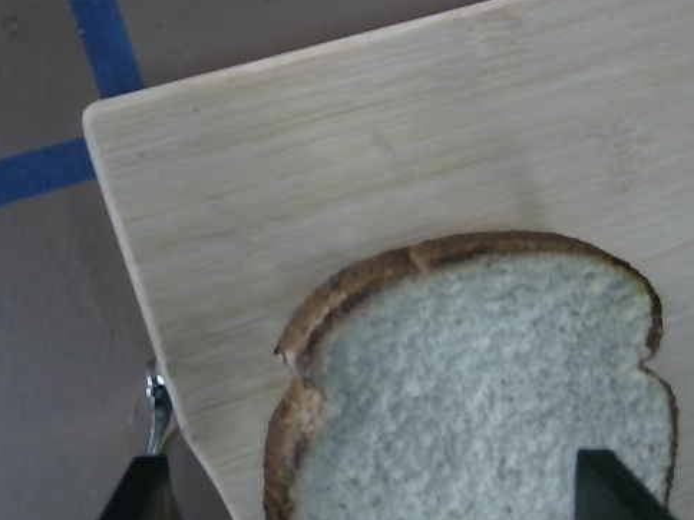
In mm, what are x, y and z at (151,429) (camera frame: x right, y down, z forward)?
(-49, 42, 167)

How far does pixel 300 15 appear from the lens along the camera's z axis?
154mm

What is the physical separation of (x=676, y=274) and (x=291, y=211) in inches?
4.18

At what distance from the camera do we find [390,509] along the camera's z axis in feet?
0.55

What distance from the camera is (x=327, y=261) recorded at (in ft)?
0.51

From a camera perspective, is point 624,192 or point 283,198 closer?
point 283,198

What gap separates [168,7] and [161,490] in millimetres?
105

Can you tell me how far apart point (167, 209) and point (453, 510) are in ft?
0.33

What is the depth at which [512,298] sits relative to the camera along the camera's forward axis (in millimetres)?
157

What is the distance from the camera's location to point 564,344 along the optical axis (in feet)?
0.53

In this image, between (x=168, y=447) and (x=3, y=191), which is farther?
(x=168, y=447)

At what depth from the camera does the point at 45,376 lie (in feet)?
0.52

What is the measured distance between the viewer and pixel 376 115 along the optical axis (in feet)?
0.50

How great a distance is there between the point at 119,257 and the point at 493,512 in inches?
4.39

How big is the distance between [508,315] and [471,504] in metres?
0.05

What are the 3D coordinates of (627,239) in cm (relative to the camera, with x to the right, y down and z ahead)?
(7.2, -0.5, 17.6)

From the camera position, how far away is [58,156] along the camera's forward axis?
0.485 ft

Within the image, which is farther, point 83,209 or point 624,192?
point 624,192

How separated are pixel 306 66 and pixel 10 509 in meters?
0.13

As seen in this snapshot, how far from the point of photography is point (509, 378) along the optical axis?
0.531ft

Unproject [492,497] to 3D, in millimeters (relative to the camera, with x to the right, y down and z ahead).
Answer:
(36, 59, 170)
